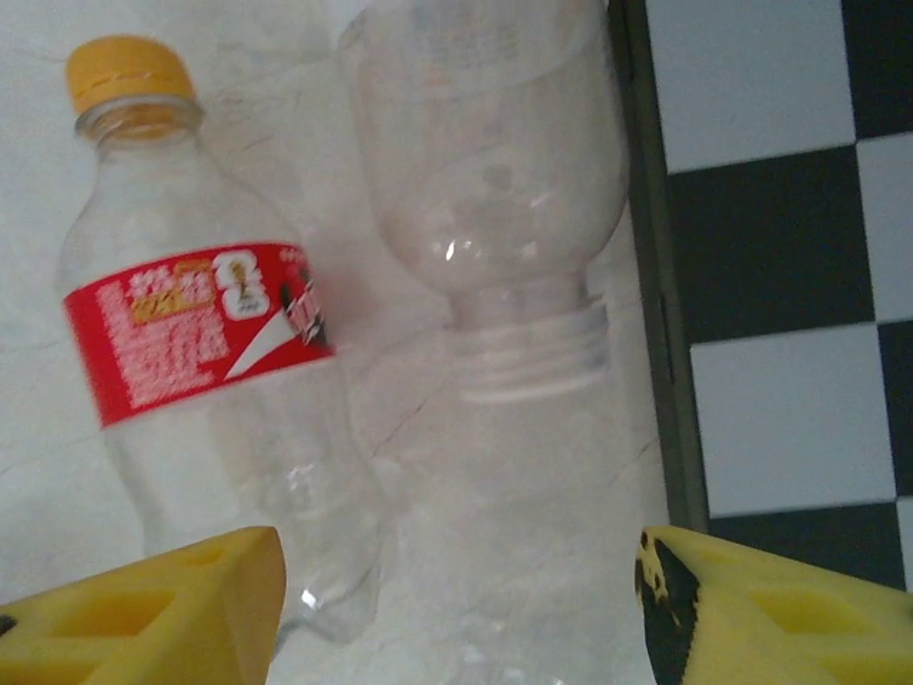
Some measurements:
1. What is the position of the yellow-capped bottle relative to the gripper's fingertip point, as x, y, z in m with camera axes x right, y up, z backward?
-0.059, 0.048, -0.030
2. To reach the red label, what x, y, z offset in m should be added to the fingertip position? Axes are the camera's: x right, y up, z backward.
-0.060, 0.039, -0.029
